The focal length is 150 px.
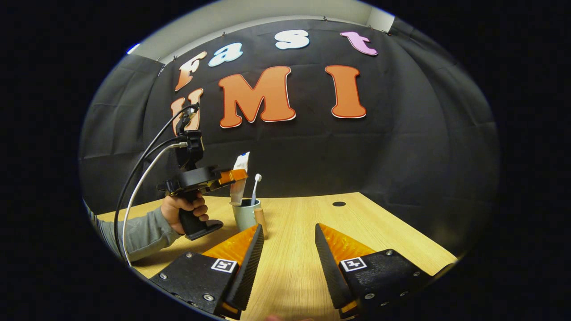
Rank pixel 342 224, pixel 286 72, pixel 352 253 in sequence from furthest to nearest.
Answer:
pixel 286 72 → pixel 342 224 → pixel 352 253

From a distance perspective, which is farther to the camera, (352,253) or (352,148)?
(352,148)

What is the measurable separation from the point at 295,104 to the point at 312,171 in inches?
13.43

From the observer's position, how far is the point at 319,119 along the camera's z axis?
0.563m

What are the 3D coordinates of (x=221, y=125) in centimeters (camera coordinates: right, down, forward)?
(-31.9, -21.9, 62.8)

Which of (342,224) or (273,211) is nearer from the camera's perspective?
(342,224)

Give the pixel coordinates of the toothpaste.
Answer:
(237, 193)

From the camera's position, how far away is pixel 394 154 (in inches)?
20.30

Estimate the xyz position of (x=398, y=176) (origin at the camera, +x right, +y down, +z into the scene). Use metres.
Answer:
(0.503, 0.061, 0.494)

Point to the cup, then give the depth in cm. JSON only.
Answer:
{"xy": [245, 214], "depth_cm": 33.2}

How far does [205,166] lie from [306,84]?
0.692 m

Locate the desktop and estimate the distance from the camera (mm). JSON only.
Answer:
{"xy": [357, 223], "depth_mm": 365}

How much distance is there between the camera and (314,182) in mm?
647

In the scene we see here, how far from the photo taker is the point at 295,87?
53.6 cm

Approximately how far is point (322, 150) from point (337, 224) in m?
0.353

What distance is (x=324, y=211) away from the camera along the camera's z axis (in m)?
0.492

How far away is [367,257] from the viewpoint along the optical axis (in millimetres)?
65

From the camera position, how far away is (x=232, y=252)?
86 mm

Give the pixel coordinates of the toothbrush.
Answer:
[255, 189]

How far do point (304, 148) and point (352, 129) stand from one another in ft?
0.763

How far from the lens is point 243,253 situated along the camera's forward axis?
0.287 ft
